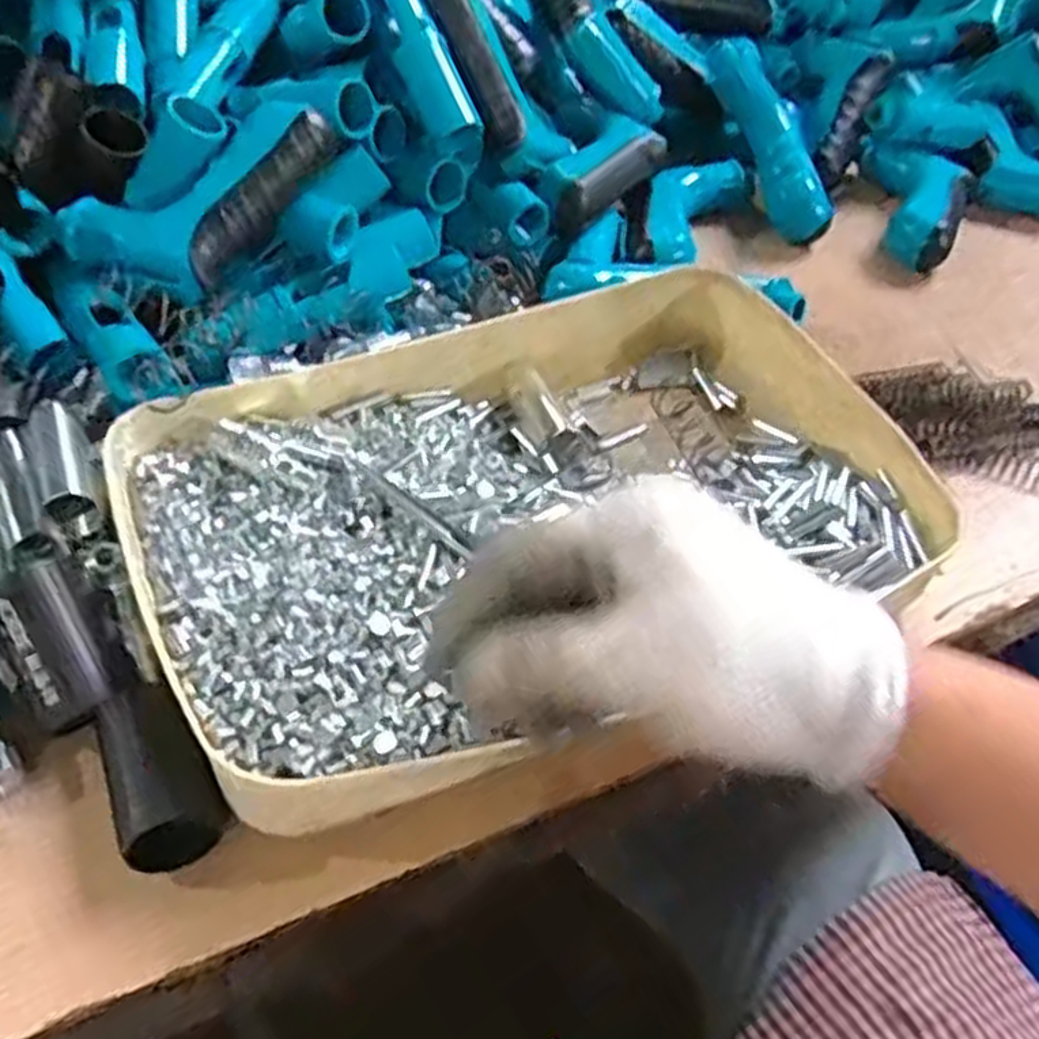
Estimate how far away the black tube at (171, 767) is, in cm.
36.9
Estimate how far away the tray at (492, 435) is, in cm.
46.3
